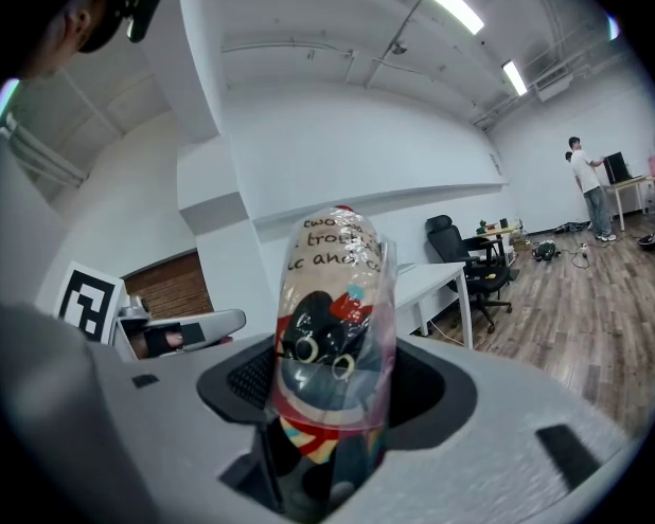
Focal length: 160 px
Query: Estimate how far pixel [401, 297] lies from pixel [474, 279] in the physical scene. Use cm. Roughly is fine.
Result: 112
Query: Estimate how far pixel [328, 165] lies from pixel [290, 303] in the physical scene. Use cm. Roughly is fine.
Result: 139
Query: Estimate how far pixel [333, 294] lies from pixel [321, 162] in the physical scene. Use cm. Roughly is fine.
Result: 140
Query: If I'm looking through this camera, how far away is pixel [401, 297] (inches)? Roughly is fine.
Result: 31
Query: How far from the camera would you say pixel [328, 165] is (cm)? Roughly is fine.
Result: 121
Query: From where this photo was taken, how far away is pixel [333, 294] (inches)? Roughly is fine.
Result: 3
